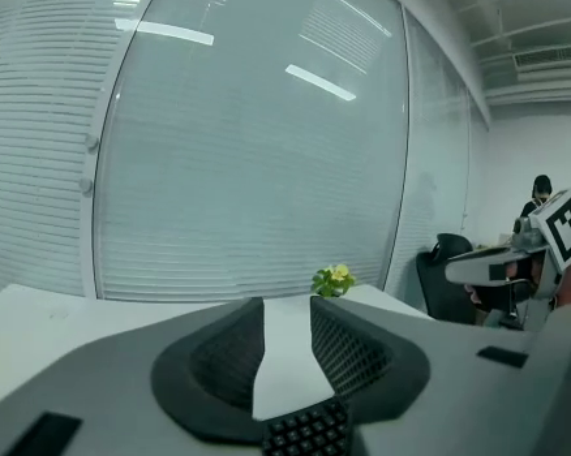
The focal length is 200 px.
- Camera-to-spot at (147, 219) range?
- I'd estimate 39.6 centimeters.
- what depth is the spot at (372, 37) at
- It's about 59.3 centimeters away.
- distance from camera to the spot at (293, 107)?
- Looks like 51.1 centimeters.
- How much distance separates the camera from the spot at (333, 207)?
- Its depth is about 65.7 centimeters.
- Tell me the distance between the camera and the spot at (382, 254).
- Around 85.3 centimeters.
